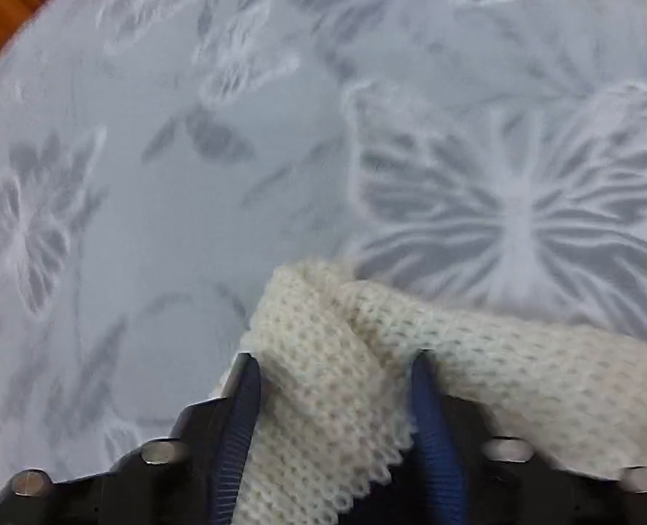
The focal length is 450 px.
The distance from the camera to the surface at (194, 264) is 17.6 centimetres.
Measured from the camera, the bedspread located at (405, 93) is 18.0 centimetres away.
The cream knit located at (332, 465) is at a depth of 11.4 centimetres.
